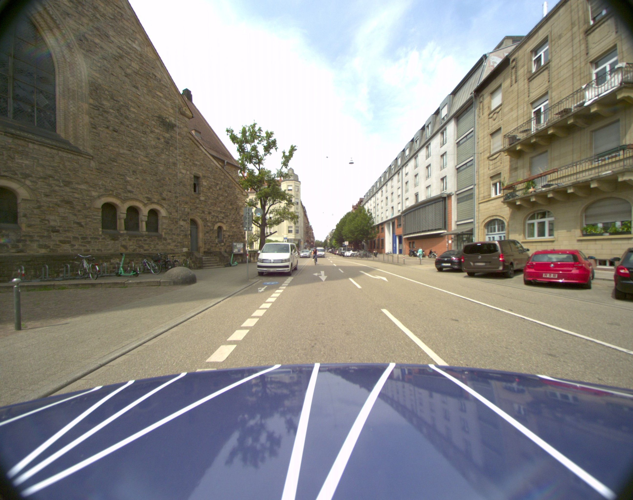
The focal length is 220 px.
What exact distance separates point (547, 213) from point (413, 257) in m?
18.6

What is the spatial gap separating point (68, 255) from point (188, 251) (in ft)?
18.8

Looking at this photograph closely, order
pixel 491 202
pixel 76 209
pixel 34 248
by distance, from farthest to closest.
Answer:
pixel 491 202
pixel 76 209
pixel 34 248

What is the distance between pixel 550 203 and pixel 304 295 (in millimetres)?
16373

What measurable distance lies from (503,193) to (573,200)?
552 centimetres

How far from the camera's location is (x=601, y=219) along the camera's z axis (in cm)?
1134

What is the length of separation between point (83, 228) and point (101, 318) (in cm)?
830

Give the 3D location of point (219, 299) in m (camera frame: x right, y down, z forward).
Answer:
(-3.28, 1.57, 7.45)

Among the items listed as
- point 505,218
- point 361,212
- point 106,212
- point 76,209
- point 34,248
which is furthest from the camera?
point 361,212

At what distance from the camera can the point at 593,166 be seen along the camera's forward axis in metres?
11.6

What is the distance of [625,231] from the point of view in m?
10.3

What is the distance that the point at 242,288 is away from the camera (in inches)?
371

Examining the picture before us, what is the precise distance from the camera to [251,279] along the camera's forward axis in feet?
38.2

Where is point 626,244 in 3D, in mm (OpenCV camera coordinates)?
(14241, -369, 10253)

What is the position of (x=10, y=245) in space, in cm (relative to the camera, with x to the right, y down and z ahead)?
(-1194, -25, 864)

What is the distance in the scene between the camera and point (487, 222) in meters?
19.3

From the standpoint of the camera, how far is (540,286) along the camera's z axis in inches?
334

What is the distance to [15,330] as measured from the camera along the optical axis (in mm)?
4325

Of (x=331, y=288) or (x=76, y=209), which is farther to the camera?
(x=76, y=209)

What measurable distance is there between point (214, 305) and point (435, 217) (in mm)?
26845

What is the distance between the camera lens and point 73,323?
4897 millimetres

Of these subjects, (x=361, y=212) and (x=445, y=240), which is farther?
(x=361, y=212)

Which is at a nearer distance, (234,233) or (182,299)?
(182,299)
